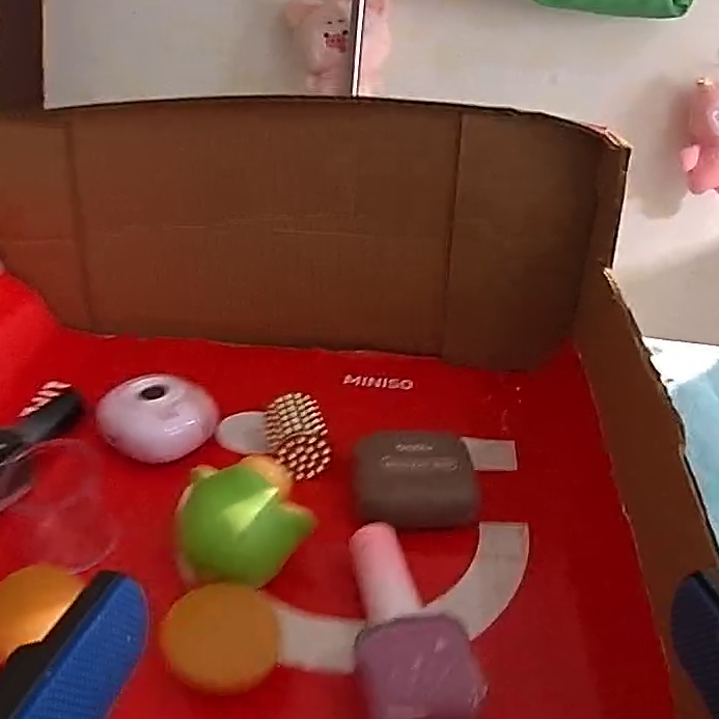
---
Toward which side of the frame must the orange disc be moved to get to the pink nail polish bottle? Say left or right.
Right

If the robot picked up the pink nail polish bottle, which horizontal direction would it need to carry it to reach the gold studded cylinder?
Left

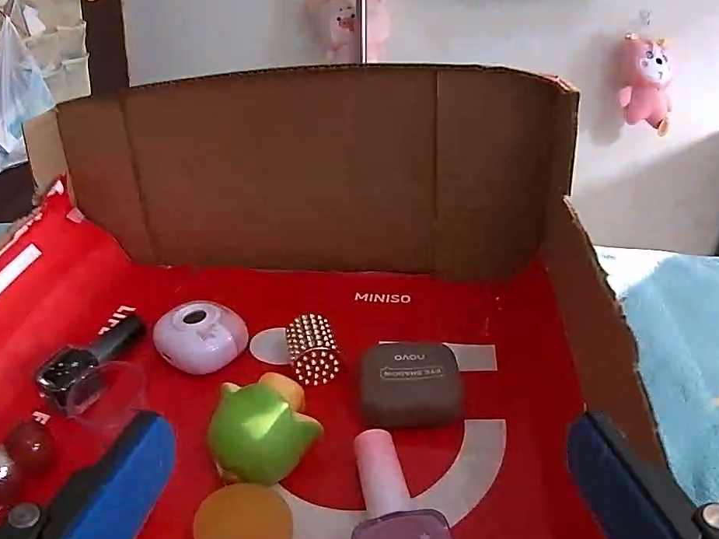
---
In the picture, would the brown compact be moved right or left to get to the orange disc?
Left

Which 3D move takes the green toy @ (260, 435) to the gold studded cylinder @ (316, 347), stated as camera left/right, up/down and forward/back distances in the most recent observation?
Right: 1.5 cm; up: 2.5 cm; forward: 6.2 cm

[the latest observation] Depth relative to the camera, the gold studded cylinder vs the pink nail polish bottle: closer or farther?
Farther

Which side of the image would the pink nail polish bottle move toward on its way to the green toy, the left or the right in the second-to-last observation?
Left

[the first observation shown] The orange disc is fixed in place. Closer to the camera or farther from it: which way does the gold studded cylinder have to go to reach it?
Closer

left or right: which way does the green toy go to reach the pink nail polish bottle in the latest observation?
Right

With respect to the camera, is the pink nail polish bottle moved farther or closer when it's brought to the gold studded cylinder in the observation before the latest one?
Farther

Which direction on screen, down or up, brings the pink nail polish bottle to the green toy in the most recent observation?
Up

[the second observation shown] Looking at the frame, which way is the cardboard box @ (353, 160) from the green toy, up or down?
Up

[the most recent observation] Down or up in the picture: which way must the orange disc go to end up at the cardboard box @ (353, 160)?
Up

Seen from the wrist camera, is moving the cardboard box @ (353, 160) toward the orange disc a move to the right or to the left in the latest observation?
Left

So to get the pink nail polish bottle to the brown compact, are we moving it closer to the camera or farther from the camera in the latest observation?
Farther

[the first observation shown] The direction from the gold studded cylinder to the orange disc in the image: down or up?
Down

